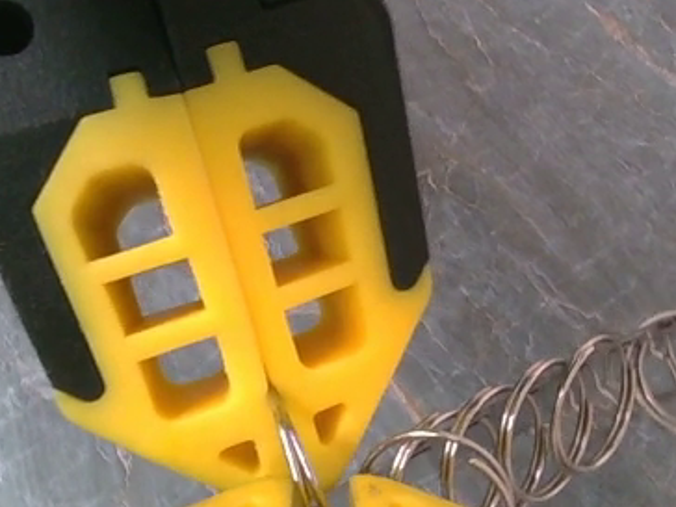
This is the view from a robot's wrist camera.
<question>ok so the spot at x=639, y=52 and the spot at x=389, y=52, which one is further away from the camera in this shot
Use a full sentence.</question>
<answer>Of the two, the spot at x=639, y=52 and the spot at x=389, y=52, the farther is the spot at x=639, y=52.</answer>
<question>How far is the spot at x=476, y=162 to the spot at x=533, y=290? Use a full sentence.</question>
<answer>From the spot at x=476, y=162 to the spot at x=533, y=290 it is 7.5 cm.</answer>
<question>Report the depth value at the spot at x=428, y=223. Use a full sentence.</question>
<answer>The spot at x=428, y=223 appears at a camera distance of 35.5 cm.</answer>
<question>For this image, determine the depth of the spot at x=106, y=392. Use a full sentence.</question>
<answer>The spot at x=106, y=392 sits 9.2 cm from the camera.</answer>
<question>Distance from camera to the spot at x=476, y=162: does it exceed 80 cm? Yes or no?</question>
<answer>No</answer>
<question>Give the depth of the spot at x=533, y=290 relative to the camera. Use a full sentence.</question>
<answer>The spot at x=533, y=290 has a depth from the camera of 34.1 cm.</answer>
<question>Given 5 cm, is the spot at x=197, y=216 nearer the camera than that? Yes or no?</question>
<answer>No</answer>
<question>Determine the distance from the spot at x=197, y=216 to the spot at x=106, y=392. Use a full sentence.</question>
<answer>A straight line from the spot at x=197, y=216 to the spot at x=106, y=392 would be 2.6 cm long.</answer>
